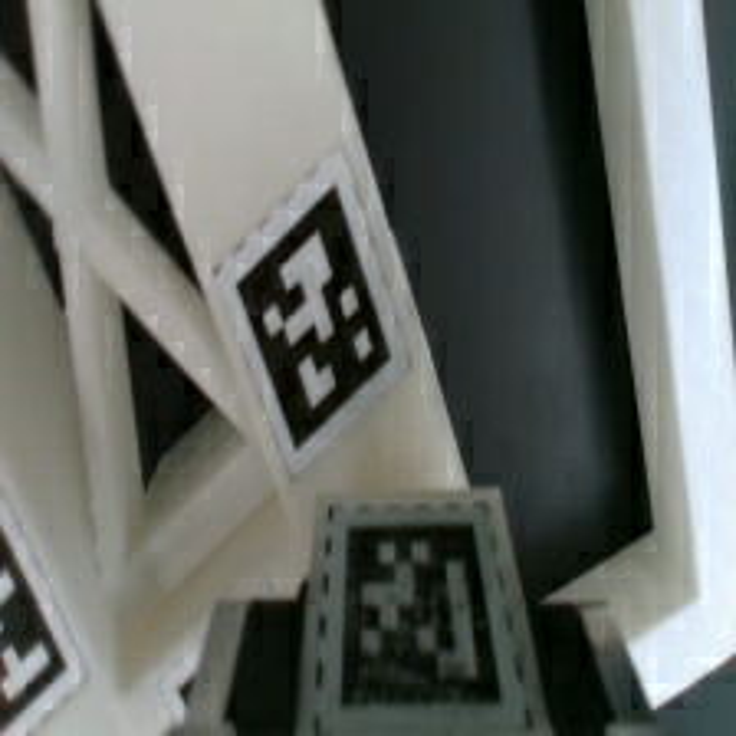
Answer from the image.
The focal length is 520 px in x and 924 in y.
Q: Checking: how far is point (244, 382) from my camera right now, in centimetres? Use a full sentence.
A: Point (244, 382) sits 10 centimetres from the camera.
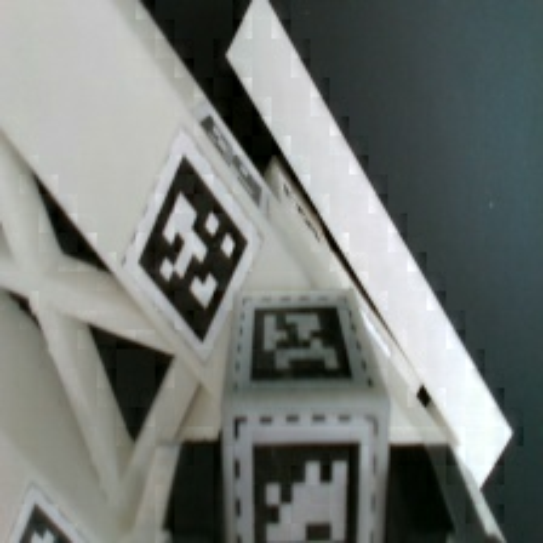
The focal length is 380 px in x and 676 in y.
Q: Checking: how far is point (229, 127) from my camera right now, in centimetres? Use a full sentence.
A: Point (229, 127) sits 18 centimetres from the camera.
